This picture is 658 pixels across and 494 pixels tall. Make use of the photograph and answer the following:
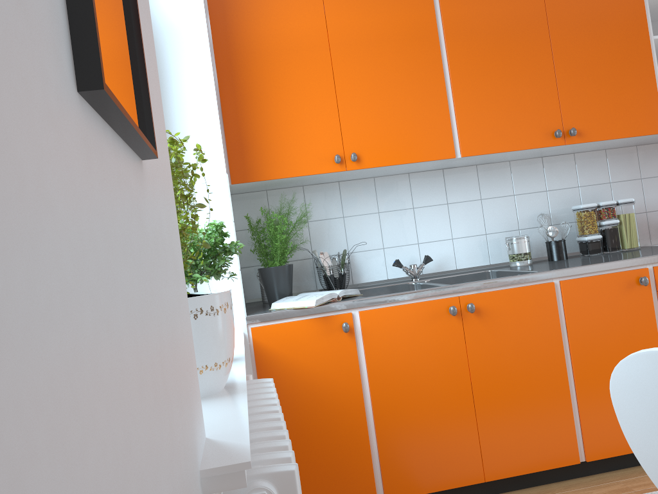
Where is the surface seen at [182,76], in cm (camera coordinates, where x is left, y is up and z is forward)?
(50, 63, 218)

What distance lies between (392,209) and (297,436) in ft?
4.21

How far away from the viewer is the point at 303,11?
2568 millimetres

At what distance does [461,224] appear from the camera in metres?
3.00

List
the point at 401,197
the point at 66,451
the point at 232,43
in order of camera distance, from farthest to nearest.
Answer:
the point at 401,197 → the point at 232,43 → the point at 66,451

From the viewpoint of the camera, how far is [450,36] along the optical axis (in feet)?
8.69

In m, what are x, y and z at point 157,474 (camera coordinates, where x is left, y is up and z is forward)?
(0.12, -0.19, 0.46)

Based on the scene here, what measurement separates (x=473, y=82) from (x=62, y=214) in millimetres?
2620

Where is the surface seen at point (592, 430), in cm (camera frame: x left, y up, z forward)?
(-115, -78, 233)

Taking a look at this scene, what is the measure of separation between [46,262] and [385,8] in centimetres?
263

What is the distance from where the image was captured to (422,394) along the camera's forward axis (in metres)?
2.25

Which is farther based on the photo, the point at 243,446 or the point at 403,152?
the point at 403,152

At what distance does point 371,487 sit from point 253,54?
73.9 inches

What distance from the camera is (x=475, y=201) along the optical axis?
301 cm

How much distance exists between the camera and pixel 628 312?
2373 mm

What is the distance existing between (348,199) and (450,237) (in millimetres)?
576

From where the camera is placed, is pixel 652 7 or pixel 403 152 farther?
pixel 652 7

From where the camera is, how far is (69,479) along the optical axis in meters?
0.26

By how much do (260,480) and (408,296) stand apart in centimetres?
142

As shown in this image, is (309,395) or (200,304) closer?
(200,304)

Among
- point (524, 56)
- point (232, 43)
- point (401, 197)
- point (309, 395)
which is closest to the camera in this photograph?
point (309, 395)

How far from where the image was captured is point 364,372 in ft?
7.33

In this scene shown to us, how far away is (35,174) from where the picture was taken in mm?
264
